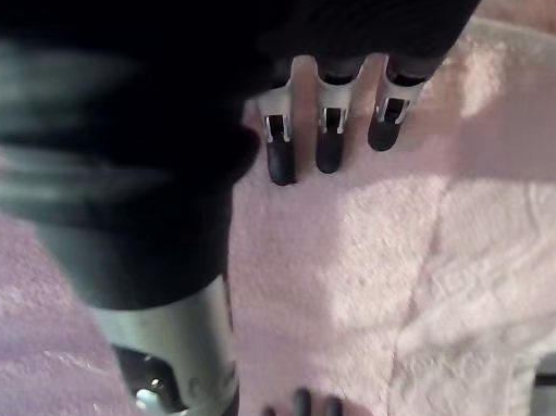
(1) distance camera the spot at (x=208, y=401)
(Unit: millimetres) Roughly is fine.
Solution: It's 72 mm away.
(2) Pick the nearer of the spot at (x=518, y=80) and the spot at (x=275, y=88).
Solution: The spot at (x=275, y=88), it seems.
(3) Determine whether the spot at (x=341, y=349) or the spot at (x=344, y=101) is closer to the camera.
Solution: The spot at (x=344, y=101).
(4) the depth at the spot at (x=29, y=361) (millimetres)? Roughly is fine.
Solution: Its depth is about 176 mm.
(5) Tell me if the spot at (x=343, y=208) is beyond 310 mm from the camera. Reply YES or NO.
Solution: NO
